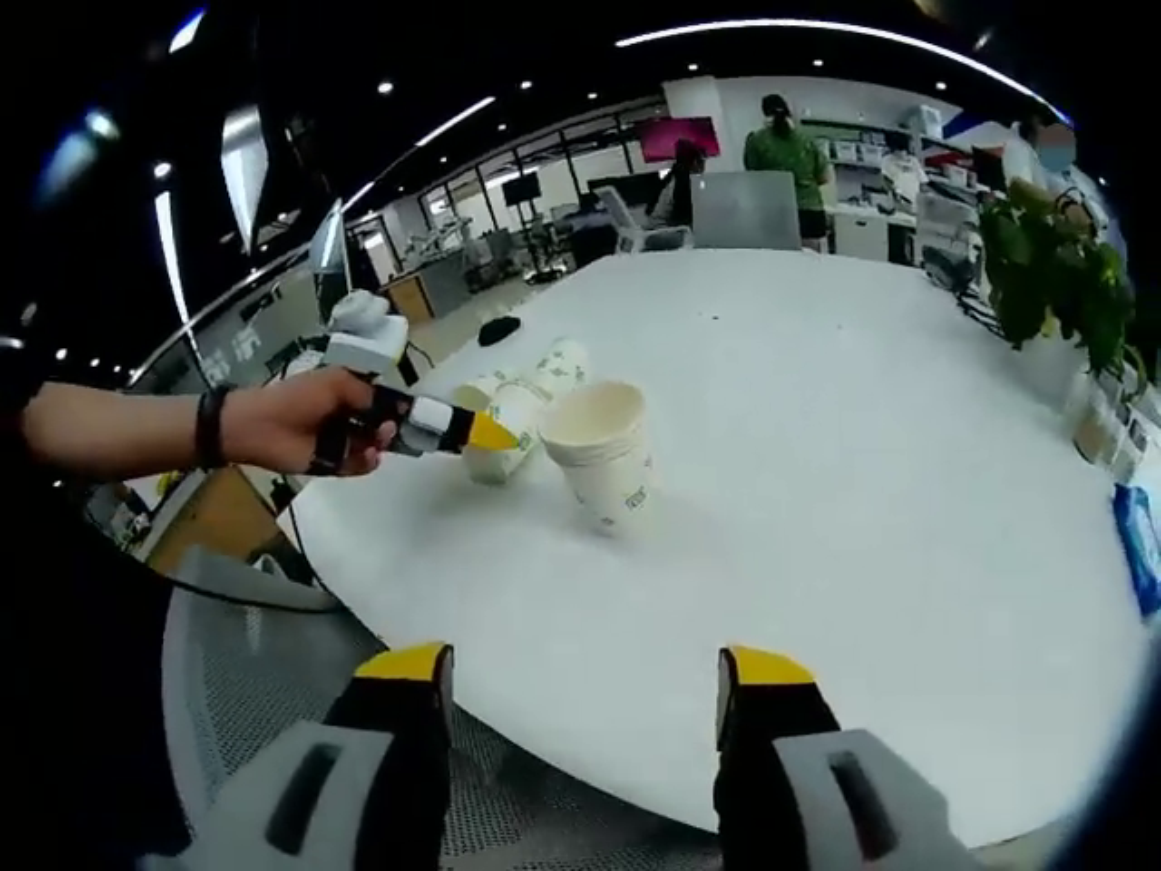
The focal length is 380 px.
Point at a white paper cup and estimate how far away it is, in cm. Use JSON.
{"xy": [590, 430], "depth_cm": 23.0}
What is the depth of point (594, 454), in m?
0.225
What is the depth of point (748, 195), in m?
1.132
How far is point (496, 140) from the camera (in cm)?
374.1
